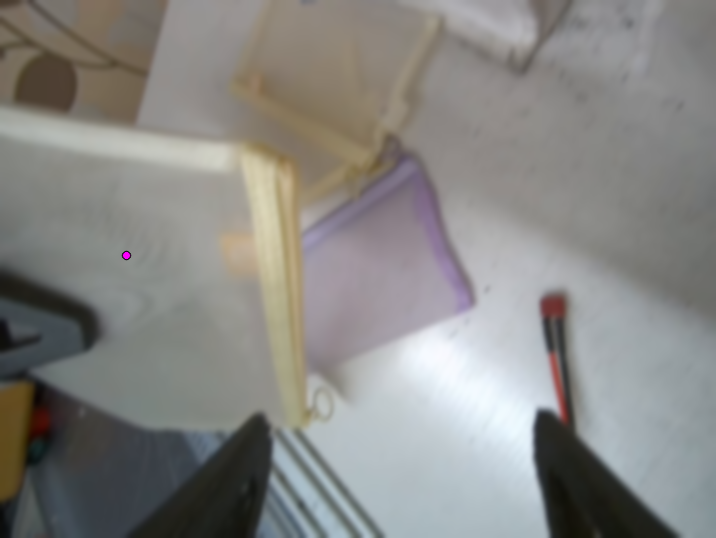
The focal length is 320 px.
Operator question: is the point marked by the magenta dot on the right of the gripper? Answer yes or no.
No
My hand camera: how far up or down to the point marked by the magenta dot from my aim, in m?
0.027 up
